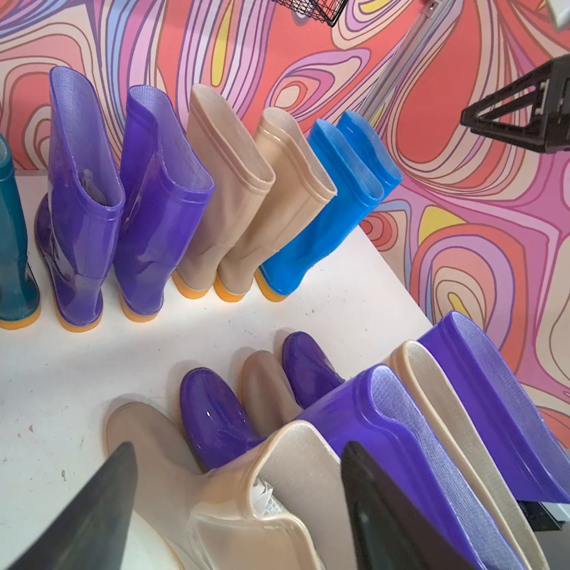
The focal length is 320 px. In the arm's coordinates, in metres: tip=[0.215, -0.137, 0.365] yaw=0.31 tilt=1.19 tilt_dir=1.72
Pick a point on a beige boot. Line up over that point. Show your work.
Beige boot: pixel (219, 139)
Going straight down, the gripper lands at: (117, 531)
Error right in the image: about 0.010 m
Error up in the image: about 0.321 m
Image right, in the arm's axes = (cos(yaw), sin(yaw)) = (cos(0.31), sin(0.31)) = (0.952, 0.305)
Image up, in the arm's axes = (-sin(yaw), cos(yaw)) = (-0.305, 0.952)
Move = error right * image right + error up * image up = 0.010 * (0.952, 0.305) + 0.321 * (-0.305, 0.952) = (-0.088, 0.309) m
New position = tip + move = (0.215, -0.137) + (-0.088, 0.309) = (0.127, 0.172) m
Length of the move = sqrt((-0.088)^2 + 0.309^2) = 0.321 m
Lined up before moving (within 0.02 m)? 0.321 >= 0.02, so no
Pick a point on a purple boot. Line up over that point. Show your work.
Purple boot: pixel (80, 210)
Going straight down, the gripper lands at: (117, 531)
Error right in the image: about -0.096 m
Error up in the image: about 0.185 m
Image right, in the arm's axes = (cos(yaw), sin(yaw)) = (cos(0.31), sin(0.31)) = (0.952, 0.305)
Image up, in the arm's axes = (-sin(yaw), cos(yaw)) = (-0.305, 0.952)
Move = error right * image right + error up * image up = -0.096 * (0.952, 0.305) + 0.185 * (-0.305, 0.952) = (-0.148, 0.147) m
New position = tip + move = (0.215, -0.137) + (-0.148, 0.147) = (0.067, 0.010) m
Length of the move = sqrt((-0.148)^2 + 0.147^2) = 0.209 m
Lined up before moving (within 0.02 m)? 0.209 >= 0.02, so no
